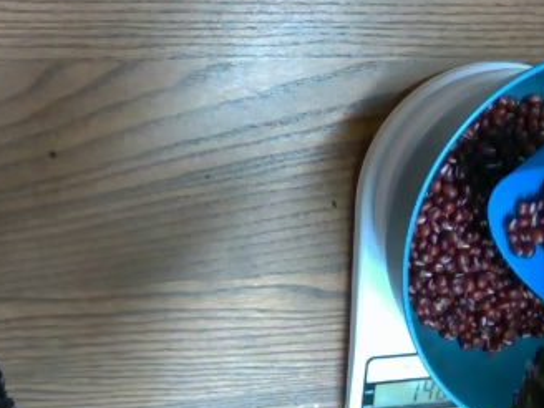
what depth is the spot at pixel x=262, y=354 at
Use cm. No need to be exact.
I'd say 32cm.

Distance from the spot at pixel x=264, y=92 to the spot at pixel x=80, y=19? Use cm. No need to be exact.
roughly 10cm

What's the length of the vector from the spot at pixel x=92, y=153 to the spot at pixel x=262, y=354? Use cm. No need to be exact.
roughly 15cm

